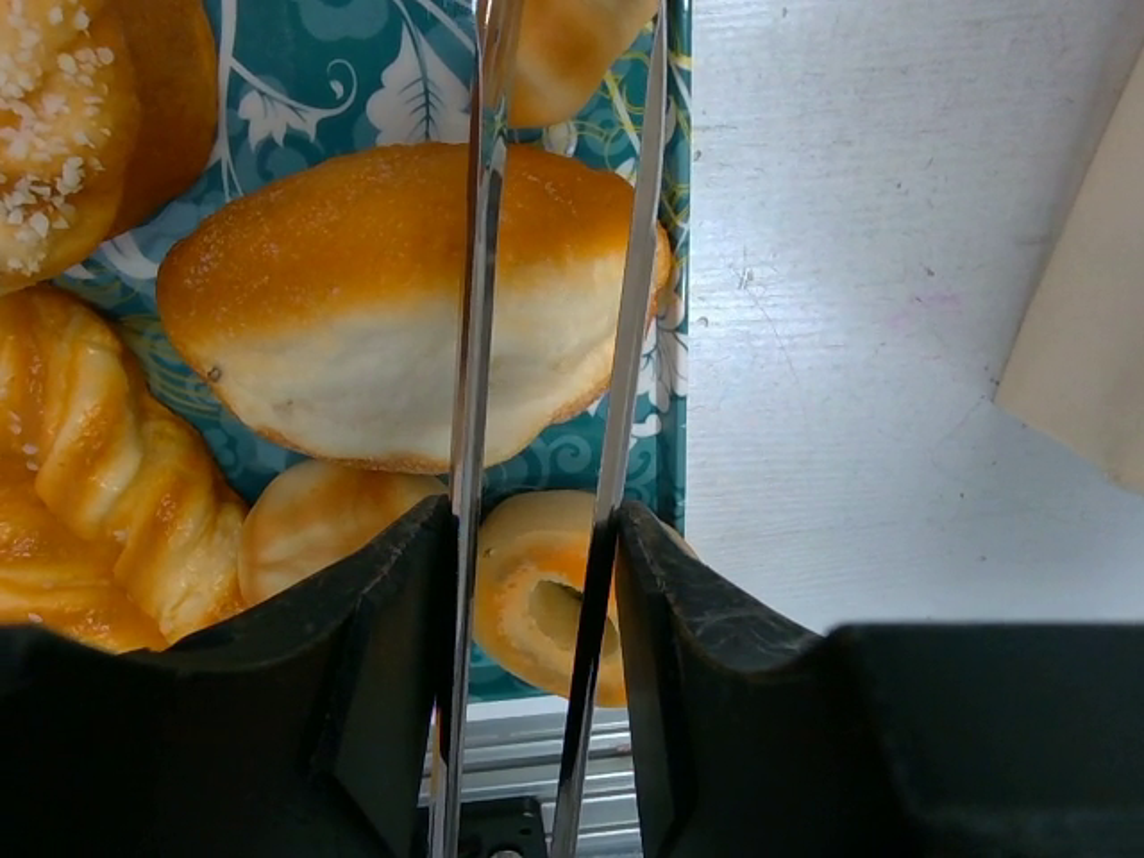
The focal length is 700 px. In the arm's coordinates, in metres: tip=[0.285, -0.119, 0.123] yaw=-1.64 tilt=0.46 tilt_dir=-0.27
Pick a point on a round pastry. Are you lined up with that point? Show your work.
Round pastry: at (319, 510)
Where the gripper would land: (522, 416)
Offset right in the image ≈ -0.064 m
Offset up in the image ≈ -0.034 m
Image right, in the arm's axes = (cos(yaw), sin(yaw)) = (cos(-1.64), sin(-1.64)) = (-0.069, -0.998)
Image up, in the arm's axes = (-sin(yaw), cos(yaw)) = (0.998, -0.069)
Move = offset right * image right + offset up * image up = -0.064 * (-0.069, -0.998) + (-0.034) * (0.998, -0.069) = (-0.030, 0.066) m
Target = tip + move = (0.285, -0.119) + (-0.030, 0.066) = (0.255, -0.053) m
Distance to move = sqrt((-0.030)^2 + 0.066^2) = 0.072 m
Lined up (within 0.02 m)? 0.072 >= 0.02, so no
